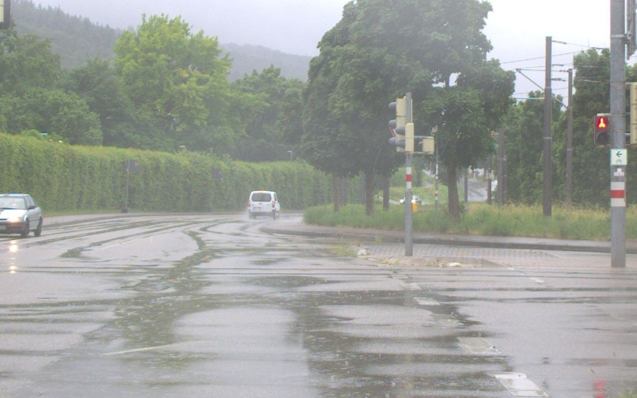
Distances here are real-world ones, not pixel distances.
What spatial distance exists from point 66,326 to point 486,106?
1405 inches

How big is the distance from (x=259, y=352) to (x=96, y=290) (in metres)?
8.73

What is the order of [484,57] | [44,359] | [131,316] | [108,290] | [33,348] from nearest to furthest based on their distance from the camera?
[44,359], [33,348], [131,316], [108,290], [484,57]

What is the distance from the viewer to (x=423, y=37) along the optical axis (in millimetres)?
52876

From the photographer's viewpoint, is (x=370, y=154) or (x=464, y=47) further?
(x=370, y=154)

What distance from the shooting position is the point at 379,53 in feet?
174

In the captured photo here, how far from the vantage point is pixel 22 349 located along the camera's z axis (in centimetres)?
1522

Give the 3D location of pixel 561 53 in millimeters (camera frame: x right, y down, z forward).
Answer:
(9165, -5455, 64250)

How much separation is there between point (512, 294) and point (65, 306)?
6173mm

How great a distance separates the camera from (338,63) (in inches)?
2529

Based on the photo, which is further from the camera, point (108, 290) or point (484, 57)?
point (484, 57)

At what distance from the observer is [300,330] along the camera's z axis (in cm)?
1693

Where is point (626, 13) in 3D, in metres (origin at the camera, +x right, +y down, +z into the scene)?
(5.74, -3.44, 31.73)

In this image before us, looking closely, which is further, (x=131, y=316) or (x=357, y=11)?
(x=357, y=11)

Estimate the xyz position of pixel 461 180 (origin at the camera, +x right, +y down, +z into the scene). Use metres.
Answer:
(4.64, -0.59, 55.20)

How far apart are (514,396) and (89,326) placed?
20.8 ft

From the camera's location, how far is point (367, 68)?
52.9 meters

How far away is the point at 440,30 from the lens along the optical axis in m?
52.3

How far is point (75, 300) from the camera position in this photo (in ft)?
69.8

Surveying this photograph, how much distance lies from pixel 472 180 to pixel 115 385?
142 ft

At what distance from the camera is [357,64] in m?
53.3

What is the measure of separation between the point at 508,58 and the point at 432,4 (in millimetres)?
4130

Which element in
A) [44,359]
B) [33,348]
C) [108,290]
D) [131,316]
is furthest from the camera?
[108,290]
